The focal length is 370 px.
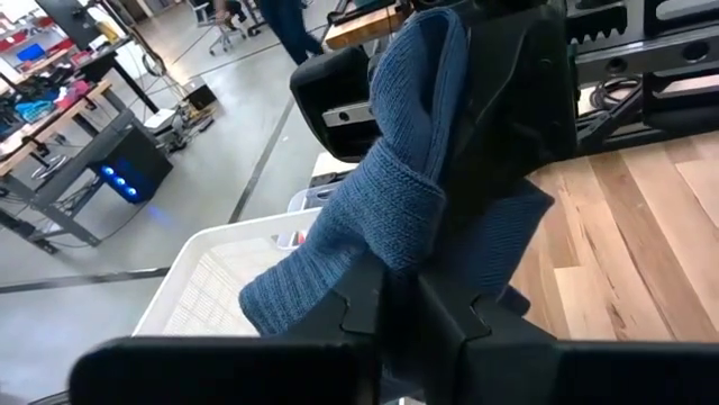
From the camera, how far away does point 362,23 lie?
149.3cm

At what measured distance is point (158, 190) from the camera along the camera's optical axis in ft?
10.425

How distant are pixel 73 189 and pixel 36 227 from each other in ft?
1.362

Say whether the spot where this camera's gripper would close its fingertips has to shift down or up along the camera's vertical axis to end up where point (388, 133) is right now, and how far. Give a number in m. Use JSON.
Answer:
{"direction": "up", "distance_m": 0.039}

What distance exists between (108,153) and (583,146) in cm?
339.0

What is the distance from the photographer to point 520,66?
128 millimetres

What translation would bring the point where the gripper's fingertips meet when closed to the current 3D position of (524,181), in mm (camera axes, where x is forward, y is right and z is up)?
(19, 47, 28)

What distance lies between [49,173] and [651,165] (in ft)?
12.283

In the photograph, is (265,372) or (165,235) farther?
(165,235)

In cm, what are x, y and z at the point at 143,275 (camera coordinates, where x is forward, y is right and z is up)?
(237.0, -143.9, -45.5)

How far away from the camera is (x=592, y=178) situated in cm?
55.6

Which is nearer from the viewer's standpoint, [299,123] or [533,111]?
[533,111]

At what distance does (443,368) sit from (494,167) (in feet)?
0.251

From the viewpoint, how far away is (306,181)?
2.377 m

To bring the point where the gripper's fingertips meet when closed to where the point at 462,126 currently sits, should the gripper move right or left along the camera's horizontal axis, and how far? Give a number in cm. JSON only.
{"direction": "right", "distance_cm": 2.1}

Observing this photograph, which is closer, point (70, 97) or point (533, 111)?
point (533, 111)

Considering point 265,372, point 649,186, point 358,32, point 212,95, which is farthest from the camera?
point 212,95

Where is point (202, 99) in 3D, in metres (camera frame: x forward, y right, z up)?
(3.904, -1.721, 1.144)

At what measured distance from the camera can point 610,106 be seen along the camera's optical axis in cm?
60.0

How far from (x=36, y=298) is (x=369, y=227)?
3626mm

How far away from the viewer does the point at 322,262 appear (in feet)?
0.356

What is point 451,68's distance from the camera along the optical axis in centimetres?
10.8

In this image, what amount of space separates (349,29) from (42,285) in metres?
3.076

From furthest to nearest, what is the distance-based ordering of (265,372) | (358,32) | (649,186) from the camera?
(358,32) > (649,186) > (265,372)

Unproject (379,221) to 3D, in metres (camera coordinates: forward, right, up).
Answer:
(0.096, 0.004, -0.004)

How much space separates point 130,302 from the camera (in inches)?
87.20

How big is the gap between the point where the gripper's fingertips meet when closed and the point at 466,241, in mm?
24
